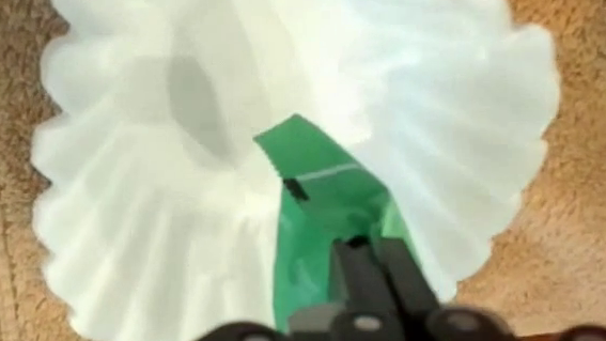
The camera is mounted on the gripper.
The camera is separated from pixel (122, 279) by twenty-three centimetres.
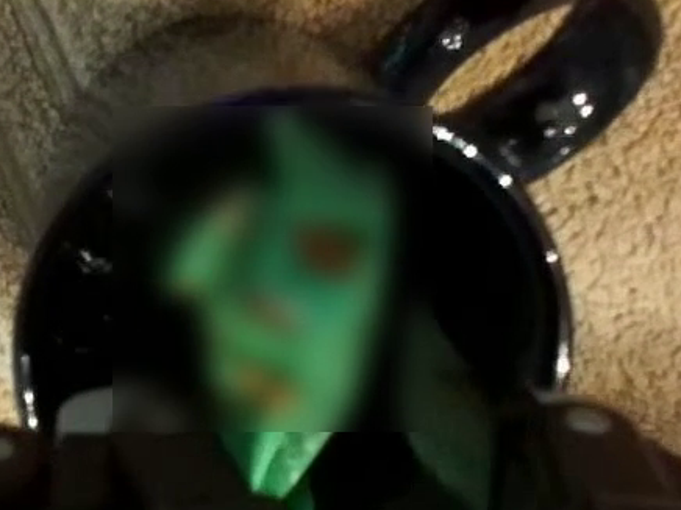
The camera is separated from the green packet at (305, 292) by seventeen centimetres.
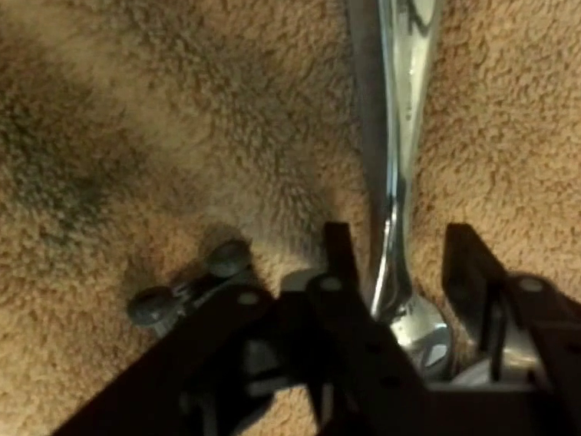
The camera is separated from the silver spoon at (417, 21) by sixteen centimetres.
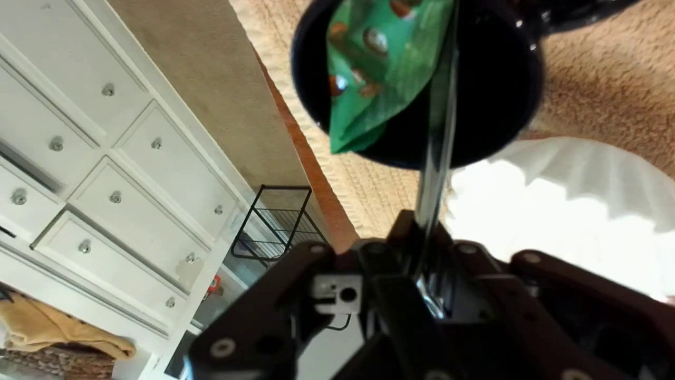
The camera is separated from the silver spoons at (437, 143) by fourteen centimetres.
